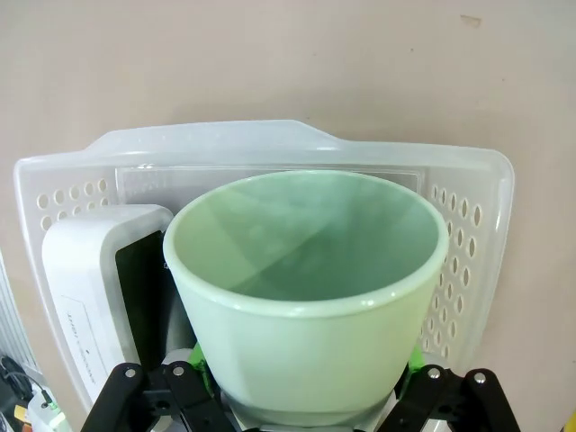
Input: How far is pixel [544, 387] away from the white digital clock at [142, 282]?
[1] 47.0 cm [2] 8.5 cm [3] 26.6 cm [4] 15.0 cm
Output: 3
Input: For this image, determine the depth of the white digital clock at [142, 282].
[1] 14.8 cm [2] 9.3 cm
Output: 1
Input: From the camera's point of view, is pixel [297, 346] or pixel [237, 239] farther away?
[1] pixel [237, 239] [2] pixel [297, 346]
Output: 1
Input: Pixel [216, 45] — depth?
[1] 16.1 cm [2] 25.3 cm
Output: 1
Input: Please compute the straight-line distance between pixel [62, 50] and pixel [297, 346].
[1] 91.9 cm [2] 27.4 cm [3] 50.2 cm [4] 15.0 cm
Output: 2
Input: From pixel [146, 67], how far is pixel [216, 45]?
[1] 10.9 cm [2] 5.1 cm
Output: 2
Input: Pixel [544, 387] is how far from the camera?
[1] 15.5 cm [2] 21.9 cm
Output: 1
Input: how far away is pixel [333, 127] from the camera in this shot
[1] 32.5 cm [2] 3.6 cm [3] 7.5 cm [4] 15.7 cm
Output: 4
